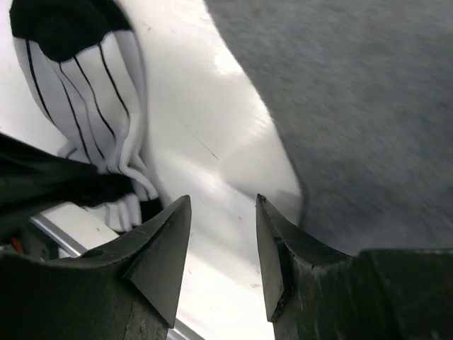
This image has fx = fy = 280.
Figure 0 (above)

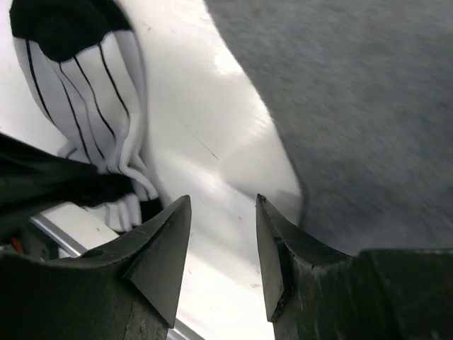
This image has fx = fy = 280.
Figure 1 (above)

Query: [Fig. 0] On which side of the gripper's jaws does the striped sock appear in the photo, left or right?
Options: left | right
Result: left
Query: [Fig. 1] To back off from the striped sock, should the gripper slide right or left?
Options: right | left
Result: right
